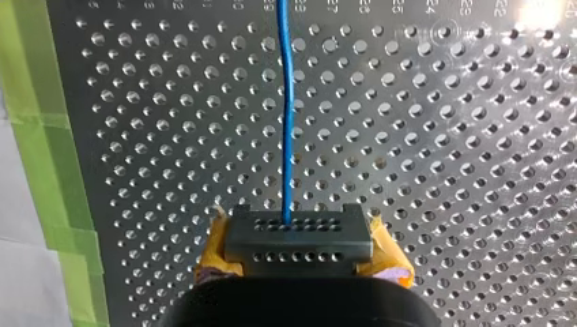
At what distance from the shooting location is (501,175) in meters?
0.286

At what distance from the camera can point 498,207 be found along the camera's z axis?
0.971ft

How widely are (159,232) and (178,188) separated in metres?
0.048

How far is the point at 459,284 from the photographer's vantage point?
1.074ft

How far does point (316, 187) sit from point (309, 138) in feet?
0.130

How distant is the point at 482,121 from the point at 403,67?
2.52 inches

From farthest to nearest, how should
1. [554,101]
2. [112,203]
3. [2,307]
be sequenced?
[2,307]
[112,203]
[554,101]

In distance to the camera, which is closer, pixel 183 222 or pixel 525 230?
pixel 525 230

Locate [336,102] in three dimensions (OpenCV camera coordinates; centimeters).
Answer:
(3.2, -4.9, 28.0)

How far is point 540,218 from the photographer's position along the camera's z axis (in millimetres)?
295

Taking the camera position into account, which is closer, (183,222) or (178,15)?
(178,15)

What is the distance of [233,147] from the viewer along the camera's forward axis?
0.304 metres

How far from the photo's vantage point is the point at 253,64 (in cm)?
27.7

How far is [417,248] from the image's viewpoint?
0.319 metres

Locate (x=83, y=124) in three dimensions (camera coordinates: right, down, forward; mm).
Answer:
(-157, -38, 313)

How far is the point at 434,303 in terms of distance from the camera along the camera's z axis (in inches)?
13.34

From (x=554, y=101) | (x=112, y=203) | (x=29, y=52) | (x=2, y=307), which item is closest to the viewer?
(x=554, y=101)

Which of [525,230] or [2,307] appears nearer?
[525,230]

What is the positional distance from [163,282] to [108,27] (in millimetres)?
216

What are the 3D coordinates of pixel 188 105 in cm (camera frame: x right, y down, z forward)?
(-7.3, -5.0, 29.6)

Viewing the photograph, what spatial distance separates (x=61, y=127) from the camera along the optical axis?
0.317m

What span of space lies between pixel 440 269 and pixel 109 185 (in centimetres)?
27.3

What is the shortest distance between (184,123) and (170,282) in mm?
153
